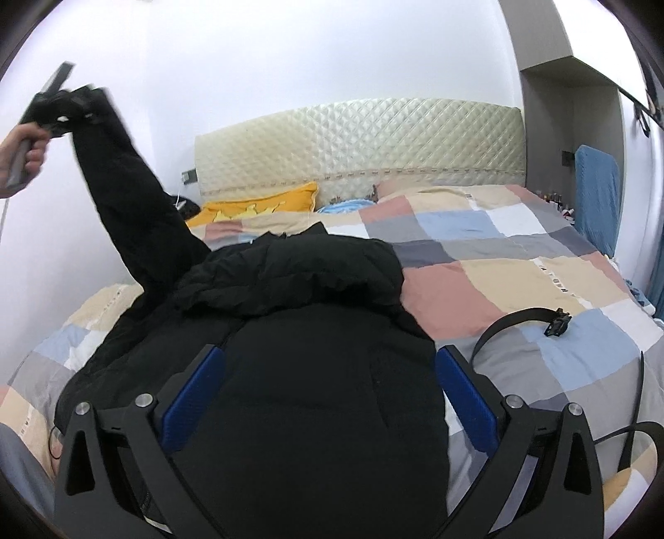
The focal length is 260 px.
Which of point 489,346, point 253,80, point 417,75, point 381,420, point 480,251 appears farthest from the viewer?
point 253,80

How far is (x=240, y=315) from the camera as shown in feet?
1.34

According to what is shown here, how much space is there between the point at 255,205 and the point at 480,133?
3.617 feet

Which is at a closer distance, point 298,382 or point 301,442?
point 301,442

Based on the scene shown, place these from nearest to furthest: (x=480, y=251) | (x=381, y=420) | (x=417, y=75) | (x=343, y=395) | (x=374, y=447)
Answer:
(x=374, y=447), (x=381, y=420), (x=343, y=395), (x=480, y=251), (x=417, y=75)

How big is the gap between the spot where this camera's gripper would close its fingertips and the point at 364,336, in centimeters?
22.2

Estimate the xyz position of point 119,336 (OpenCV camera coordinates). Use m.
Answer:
(-0.400, 0.121, 0.353)

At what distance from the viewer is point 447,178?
1.03 metres

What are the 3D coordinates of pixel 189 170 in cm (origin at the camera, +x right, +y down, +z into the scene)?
(-88.6, -65.8, 135.7)

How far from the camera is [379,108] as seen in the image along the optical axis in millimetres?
969

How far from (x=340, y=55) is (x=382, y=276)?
122.0 centimetres

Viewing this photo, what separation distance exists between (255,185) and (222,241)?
462 mm

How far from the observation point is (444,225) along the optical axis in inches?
28.83

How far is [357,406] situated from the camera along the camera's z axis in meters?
0.23

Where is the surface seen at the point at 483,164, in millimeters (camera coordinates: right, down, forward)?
(723, -511, 962)

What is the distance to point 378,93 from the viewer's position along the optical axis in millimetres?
1002

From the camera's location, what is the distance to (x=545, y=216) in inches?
25.99

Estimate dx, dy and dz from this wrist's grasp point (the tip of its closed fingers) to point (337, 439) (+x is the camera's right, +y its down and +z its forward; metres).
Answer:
(0.006, 0.114, 0.067)

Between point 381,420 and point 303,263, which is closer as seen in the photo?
point 381,420

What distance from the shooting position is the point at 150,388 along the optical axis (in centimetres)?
25.0

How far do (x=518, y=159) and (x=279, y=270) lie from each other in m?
1.25

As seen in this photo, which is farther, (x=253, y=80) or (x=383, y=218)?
(x=253, y=80)

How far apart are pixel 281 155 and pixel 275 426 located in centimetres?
118.3

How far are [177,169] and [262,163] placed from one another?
0.70m

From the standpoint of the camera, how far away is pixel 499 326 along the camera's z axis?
34.3cm

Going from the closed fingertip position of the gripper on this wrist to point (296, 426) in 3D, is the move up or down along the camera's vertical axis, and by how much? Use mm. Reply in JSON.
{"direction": "down", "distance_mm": 109}

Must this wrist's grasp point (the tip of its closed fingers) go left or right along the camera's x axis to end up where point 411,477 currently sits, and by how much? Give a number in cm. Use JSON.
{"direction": "right", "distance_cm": 6.6}
